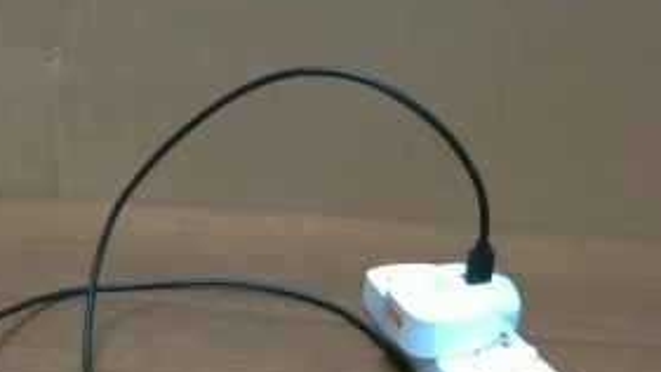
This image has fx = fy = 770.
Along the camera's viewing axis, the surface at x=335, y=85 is 59.9 cm out.
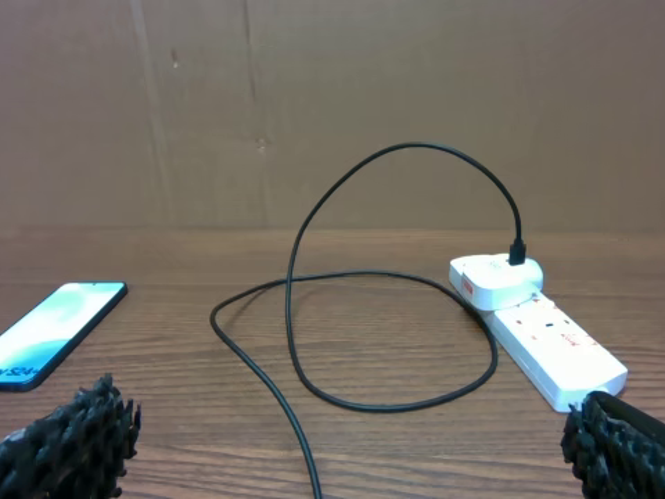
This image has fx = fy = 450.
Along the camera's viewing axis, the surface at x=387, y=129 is 57.2 cm out.
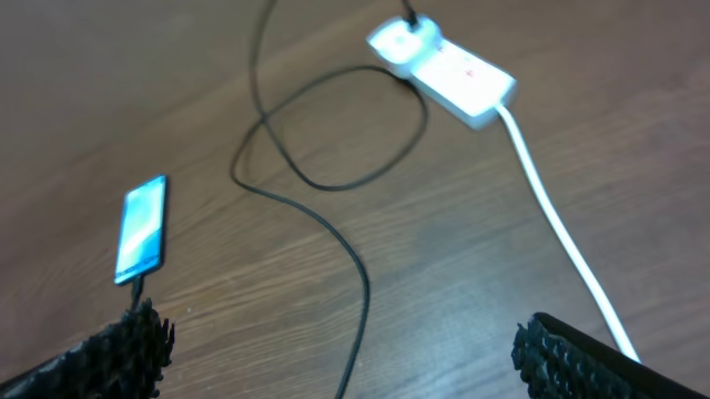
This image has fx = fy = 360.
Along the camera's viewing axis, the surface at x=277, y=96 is 54.0 cm out.
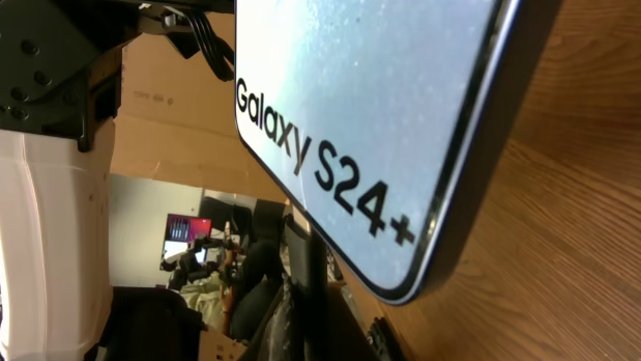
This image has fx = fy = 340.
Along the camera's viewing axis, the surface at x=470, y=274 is 43.9 cm out.
